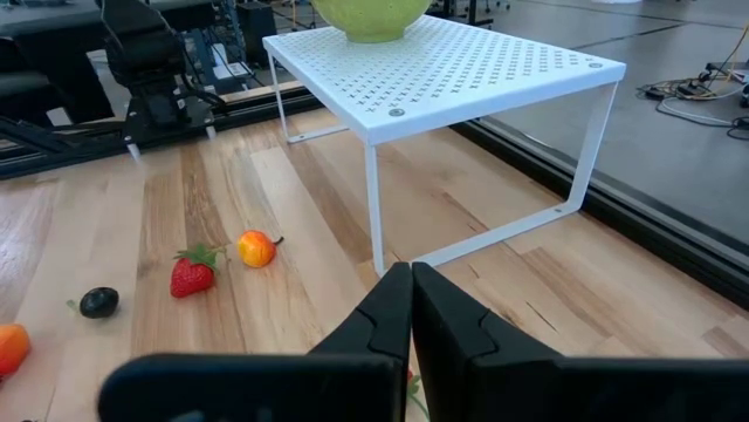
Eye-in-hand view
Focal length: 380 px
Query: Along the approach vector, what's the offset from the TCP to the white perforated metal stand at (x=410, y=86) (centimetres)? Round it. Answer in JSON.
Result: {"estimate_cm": 20}
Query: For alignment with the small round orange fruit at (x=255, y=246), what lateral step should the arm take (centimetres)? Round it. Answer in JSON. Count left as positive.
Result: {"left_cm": 12}
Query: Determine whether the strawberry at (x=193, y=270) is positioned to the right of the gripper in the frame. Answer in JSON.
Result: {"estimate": false}
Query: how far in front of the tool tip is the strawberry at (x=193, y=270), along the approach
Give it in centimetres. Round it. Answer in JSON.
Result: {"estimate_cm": 17}
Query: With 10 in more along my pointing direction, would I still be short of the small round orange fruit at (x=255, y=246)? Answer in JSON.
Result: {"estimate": false}
